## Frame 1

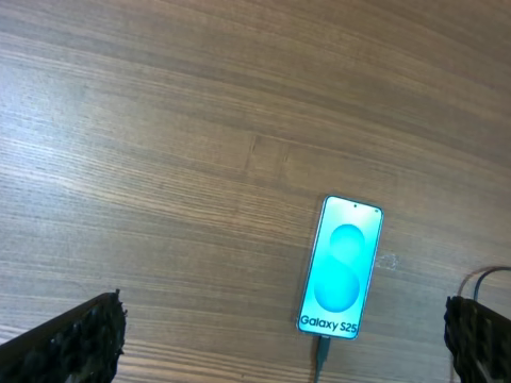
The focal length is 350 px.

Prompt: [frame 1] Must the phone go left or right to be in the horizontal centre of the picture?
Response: left

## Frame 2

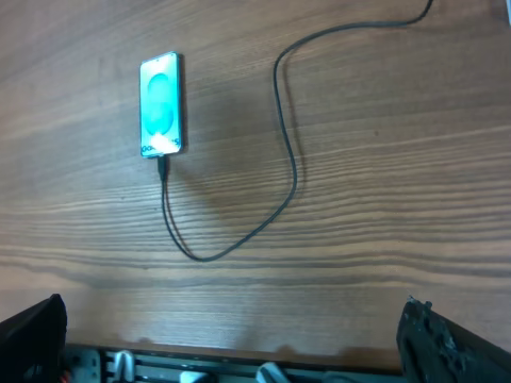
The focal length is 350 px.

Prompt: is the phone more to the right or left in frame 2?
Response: left

